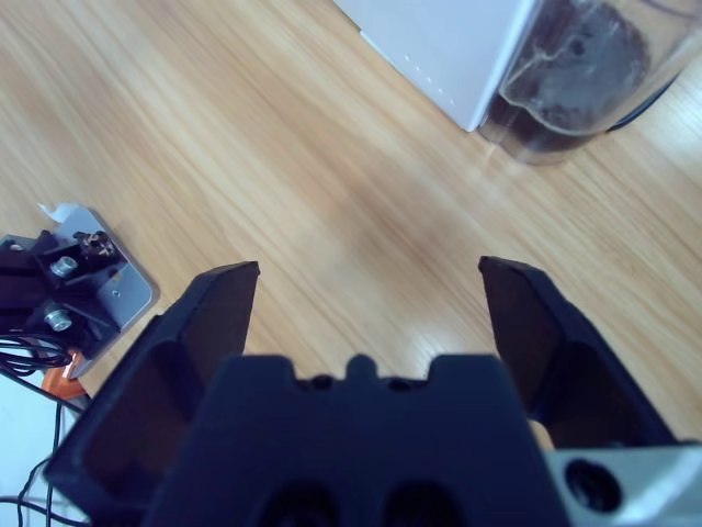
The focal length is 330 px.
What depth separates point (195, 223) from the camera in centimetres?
27.2

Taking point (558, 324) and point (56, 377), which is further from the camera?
point (56, 377)

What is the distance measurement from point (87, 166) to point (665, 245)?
0.475m

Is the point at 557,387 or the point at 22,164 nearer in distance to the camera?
the point at 557,387

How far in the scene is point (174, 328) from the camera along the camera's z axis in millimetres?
76

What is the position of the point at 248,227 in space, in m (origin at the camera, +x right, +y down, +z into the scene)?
(-0.092, -0.042, 0.267)

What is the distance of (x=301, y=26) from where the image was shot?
27.2 cm

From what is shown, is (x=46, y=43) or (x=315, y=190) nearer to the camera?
(x=315, y=190)

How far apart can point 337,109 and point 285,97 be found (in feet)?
0.149

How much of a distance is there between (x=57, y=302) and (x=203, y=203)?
0.419 feet

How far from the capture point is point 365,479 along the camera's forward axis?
41 millimetres

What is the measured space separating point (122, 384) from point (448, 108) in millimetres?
262

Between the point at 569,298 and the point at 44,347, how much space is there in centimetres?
39.9

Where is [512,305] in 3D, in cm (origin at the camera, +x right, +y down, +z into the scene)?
(4.7, 0.8, 10.1)

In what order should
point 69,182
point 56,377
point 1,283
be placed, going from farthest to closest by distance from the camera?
1. point 69,182
2. point 56,377
3. point 1,283

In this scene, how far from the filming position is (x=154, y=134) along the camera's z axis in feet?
0.921

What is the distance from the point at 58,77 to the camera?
0.295m

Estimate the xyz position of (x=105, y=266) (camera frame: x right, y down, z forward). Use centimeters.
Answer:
(-20.2, -1.0, 25.7)

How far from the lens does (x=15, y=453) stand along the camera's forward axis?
281 mm

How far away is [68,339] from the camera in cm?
24.9

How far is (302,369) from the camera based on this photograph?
25.7cm

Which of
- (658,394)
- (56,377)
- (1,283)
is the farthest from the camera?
(56,377)

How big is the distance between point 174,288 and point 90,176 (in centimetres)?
13.1
